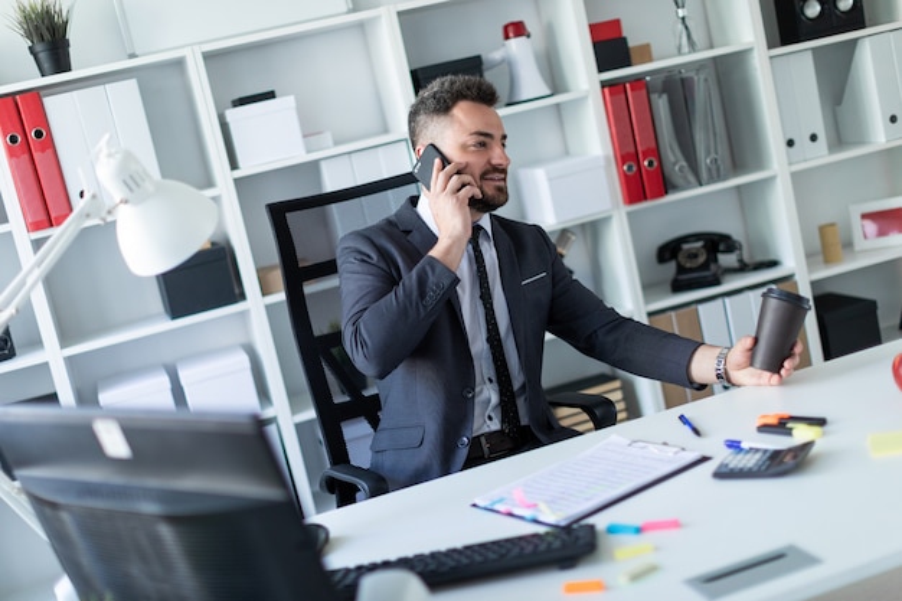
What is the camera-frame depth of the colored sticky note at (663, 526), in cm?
142.2
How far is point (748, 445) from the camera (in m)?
1.675
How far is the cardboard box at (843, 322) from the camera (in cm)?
385.5
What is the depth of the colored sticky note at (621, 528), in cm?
142.5
